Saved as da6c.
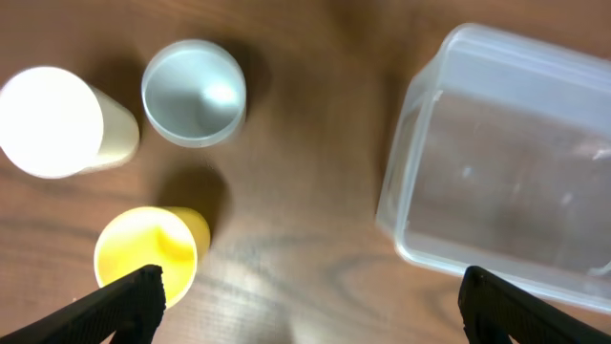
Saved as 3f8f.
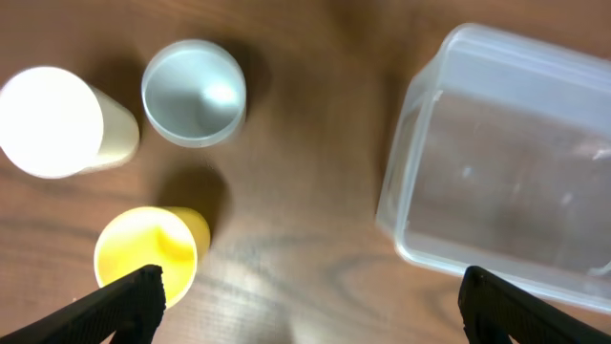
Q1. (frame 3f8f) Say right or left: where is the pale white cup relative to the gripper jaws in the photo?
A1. left

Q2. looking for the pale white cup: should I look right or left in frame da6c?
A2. left

